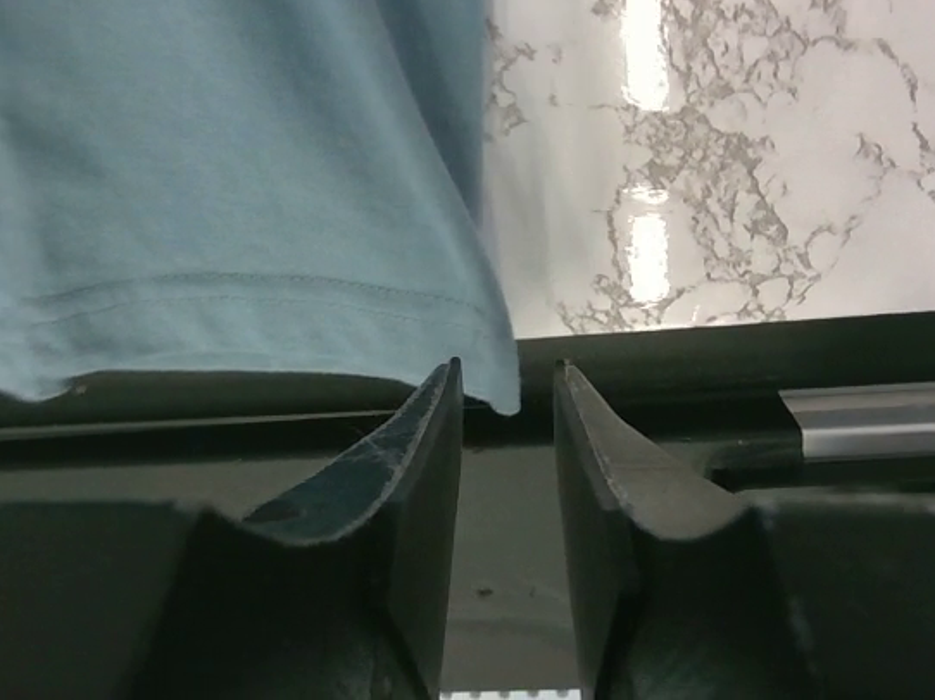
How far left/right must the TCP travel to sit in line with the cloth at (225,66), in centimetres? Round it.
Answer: Left by 6 centimetres.
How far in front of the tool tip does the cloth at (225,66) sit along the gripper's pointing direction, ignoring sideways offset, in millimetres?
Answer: 54 millimetres.
